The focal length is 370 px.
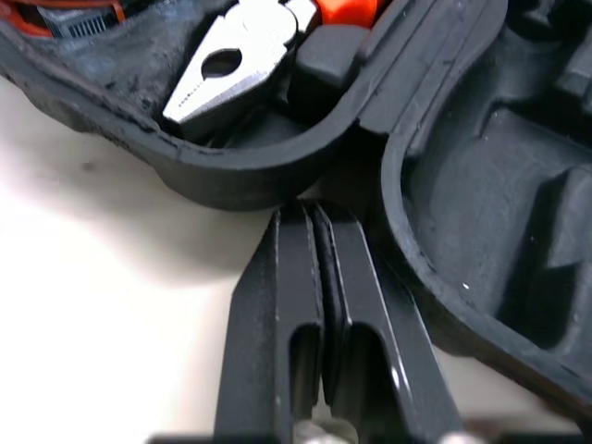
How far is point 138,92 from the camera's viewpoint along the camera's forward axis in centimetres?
8.5

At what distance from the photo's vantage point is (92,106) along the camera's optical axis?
3.02 inches

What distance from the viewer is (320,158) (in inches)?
3.07

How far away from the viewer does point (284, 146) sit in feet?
0.244

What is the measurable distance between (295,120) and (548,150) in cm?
7.7

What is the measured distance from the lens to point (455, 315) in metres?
0.064

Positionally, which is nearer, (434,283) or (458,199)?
(434,283)

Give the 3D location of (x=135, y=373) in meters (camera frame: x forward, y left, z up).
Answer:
(0.090, 0.040, -0.038)

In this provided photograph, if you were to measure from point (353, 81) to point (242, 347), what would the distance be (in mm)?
69

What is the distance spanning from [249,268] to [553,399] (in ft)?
0.193

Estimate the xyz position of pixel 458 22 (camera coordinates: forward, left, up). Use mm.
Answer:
(100, -44, 55)

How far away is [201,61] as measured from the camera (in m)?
0.087

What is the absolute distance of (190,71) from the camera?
3.40 inches

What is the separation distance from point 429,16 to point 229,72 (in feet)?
0.187

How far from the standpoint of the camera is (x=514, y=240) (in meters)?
0.094

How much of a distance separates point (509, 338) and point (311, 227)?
0.041 meters

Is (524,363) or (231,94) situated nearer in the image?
(524,363)

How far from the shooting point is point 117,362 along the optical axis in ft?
0.298

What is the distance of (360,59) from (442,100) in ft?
0.073

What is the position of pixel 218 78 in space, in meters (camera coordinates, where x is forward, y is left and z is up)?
(0.087, 0.019, 0.034)

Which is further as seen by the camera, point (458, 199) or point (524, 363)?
point (458, 199)
